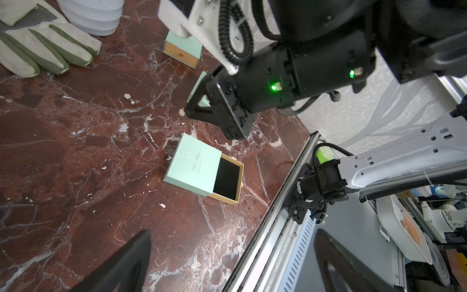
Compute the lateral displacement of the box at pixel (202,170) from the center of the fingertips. My estimate is 6.1 cm to the left.
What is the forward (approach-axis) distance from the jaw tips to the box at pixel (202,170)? 20.8 cm in the pointing direction.
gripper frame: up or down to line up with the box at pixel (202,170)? It's down in the gripper's frame.
